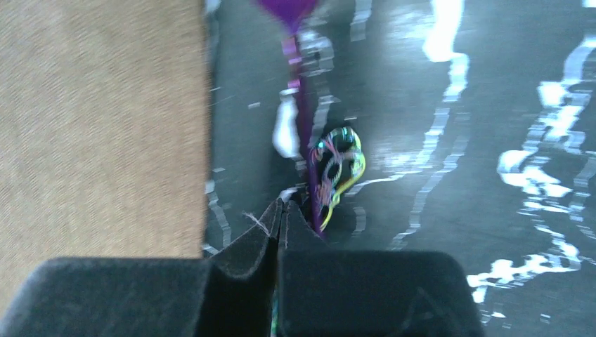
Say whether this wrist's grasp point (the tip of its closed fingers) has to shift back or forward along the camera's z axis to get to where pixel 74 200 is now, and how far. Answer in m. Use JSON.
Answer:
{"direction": "forward", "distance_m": 0.021}

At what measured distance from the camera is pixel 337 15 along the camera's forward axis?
11.6cm

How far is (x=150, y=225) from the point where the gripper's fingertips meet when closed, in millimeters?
79

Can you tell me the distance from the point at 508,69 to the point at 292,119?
0.285 ft

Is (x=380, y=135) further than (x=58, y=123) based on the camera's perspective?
No

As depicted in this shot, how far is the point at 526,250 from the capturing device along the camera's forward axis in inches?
5.66

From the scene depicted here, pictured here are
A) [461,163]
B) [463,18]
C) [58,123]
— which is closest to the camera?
[463,18]

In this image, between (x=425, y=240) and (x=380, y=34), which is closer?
(x=380, y=34)

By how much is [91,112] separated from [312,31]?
0.113 m

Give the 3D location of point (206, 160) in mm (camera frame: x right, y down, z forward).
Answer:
(-45, -5, 149)

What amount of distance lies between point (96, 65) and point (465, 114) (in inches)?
6.41

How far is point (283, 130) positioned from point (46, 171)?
13.5cm

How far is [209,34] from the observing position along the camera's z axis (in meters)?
0.125

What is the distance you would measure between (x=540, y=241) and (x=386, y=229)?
0.070m

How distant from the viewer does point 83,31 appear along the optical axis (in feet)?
0.433

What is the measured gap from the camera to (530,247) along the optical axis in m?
0.143

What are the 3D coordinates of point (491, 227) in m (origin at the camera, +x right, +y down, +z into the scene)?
(0.091, 0.026, 0.142)

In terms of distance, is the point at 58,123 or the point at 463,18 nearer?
the point at 463,18

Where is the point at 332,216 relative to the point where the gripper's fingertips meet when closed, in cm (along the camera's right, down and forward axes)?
(2.5, 0.5, 0.2)

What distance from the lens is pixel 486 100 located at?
0.120 meters

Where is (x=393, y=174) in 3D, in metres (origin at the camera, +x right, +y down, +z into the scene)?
(0.043, 0.001, 0.138)

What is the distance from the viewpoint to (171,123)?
0.143 m

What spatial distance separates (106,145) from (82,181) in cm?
2.9

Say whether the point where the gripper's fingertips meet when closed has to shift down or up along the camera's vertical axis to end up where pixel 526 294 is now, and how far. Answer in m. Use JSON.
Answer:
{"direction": "down", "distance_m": 0.045}

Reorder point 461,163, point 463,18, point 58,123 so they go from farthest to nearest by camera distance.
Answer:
point 58,123 > point 461,163 > point 463,18

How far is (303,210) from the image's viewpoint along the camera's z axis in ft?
0.497

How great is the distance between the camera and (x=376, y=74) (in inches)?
4.82
